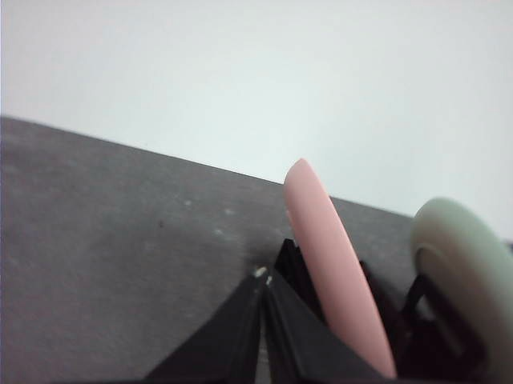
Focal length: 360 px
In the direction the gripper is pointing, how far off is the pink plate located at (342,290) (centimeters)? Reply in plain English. Approximately 8.3 cm.
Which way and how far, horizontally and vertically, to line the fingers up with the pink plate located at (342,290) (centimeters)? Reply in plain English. Jog 4.8 cm right and 6.3 cm down.
